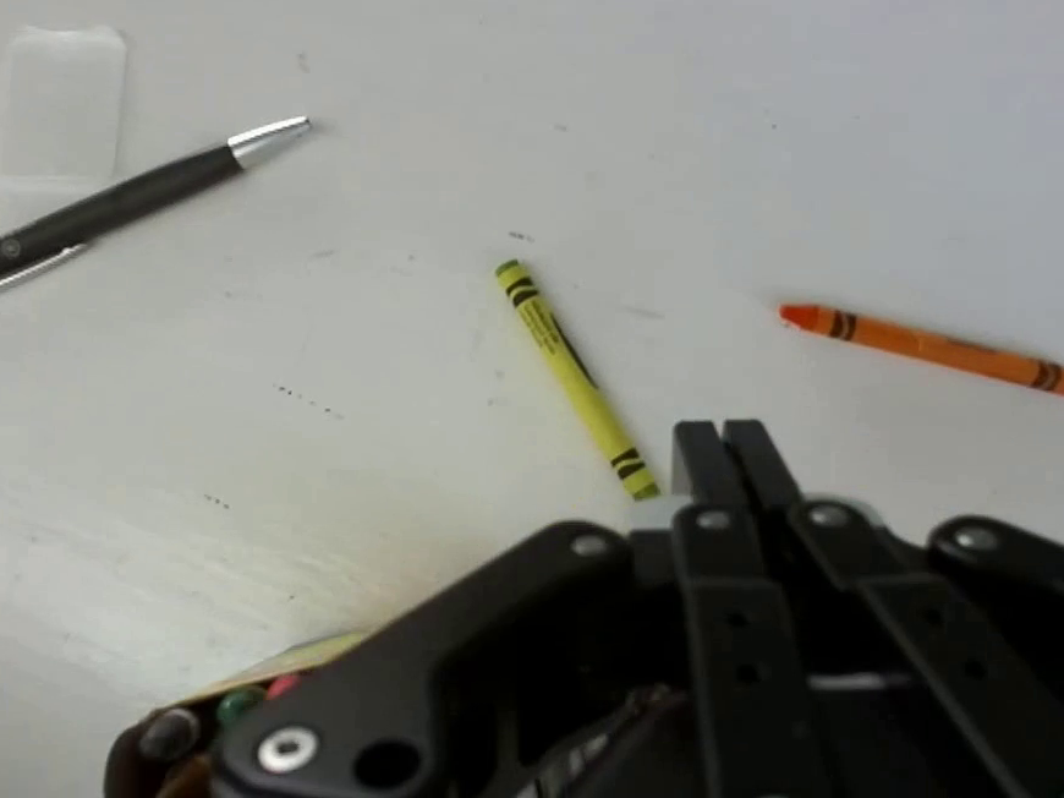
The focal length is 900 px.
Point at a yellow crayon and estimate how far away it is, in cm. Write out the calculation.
Location: (619, 451)
Edge pixels: (504, 263), (647, 497)
Size in the image = √((647 - 504)² + (497 - 263)²) = 274 px
True size ≈ 8.1 cm
Distance from the camera = focal length · true size / size in the image = 900 · 8.1 / 274 = 26.6 cm
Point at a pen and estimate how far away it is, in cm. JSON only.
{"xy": [37, 245], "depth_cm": 27.2}
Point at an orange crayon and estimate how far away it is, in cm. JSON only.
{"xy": [1026, 371], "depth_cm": 26.5}
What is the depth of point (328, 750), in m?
0.085
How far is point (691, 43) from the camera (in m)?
0.288
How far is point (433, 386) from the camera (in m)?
0.270
